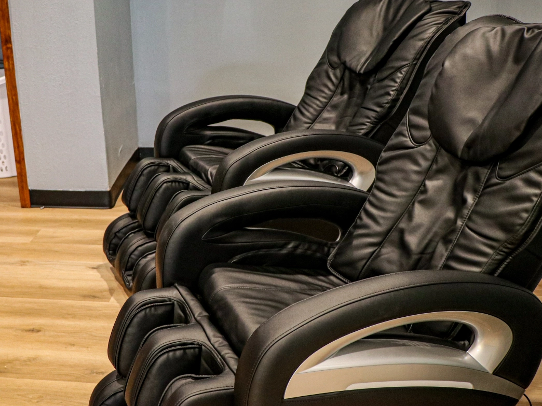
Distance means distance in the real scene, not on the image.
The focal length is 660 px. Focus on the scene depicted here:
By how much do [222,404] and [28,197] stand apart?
2.17 m

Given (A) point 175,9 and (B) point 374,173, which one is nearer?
(B) point 374,173

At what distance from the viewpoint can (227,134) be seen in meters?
2.61

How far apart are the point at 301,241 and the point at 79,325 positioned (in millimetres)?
857

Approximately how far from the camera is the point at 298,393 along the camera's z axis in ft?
3.61

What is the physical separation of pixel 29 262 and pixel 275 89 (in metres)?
1.59

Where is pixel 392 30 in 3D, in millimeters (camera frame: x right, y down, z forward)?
(391, -559, 2156)

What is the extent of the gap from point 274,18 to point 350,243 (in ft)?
6.67

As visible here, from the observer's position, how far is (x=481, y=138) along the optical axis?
134 cm

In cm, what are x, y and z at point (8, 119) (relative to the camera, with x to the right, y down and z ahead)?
(-137, -44, 333)

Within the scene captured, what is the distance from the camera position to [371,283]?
3.69 feet

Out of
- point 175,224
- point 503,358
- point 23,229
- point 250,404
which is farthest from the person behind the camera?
point 23,229

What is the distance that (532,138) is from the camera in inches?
49.9

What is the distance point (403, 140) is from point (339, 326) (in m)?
0.65

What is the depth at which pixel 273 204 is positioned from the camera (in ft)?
5.29

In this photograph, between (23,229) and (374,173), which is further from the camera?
(23,229)

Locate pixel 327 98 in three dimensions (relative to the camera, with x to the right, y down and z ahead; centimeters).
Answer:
(20, -38, 238)

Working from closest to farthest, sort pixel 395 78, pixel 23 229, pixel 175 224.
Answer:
pixel 175 224 < pixel 395 78 < pixel 23 229

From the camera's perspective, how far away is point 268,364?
3.47 feet

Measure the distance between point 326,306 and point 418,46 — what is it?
120 centimetres

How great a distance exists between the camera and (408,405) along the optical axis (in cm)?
121

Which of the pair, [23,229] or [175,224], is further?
[23,229]

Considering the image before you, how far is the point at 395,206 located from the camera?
60.3 inches
